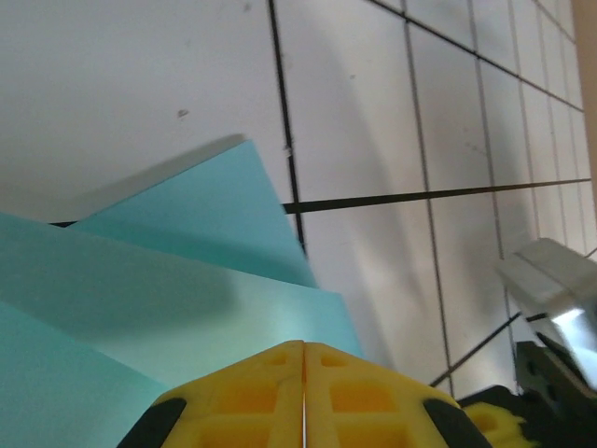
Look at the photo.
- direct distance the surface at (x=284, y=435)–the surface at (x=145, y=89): 94mm
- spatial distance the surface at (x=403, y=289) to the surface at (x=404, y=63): 121mm
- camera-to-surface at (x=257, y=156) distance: 128mm
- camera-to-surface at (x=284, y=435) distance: 55mm
